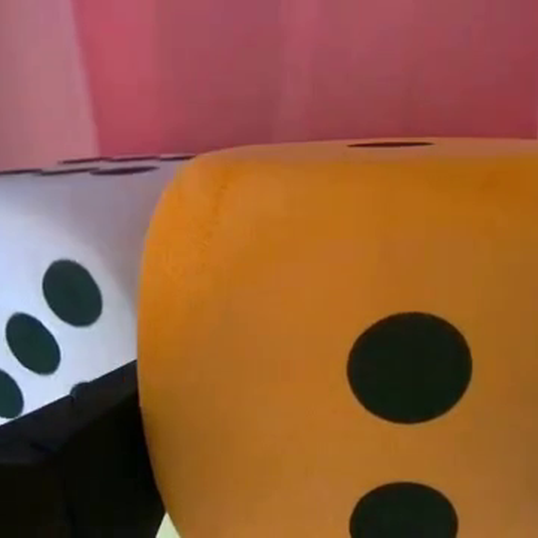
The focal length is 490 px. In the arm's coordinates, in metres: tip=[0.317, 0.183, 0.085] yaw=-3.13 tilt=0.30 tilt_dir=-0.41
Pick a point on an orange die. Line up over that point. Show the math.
Orange die: pixel (404, 299)
Going straight down, the gripper lands at: (377, 357)
Error right in the image ~ 0.011 m
Error up in the image ~ 0.025 m
Image right, in the arm's axes = (cos(yaw), sin(yaw)) = (cos(-3.13), sin(-3.13)) = (-1.000, -0.012)
Image up, in the arm's axes = (-sin(yaw), cos(yaw)) = (0.012, -1.000)
Move = error right * image right + error up * image up = 0.011 * (-1.000, -0.012) + 0.025 * (0.012, -1.000) = (-0.011, -0.025) m
Goal = tip + move = (0.317, 0.183) + (-0.011, -0.025) = (0.306, 0.158) m
Distance to move = sqrt((-0.011)**2 + (-0.025)**2) = 0.027 m
Lined up to begin with (within 0.02 m)? 0.027 >= 0.02, so no
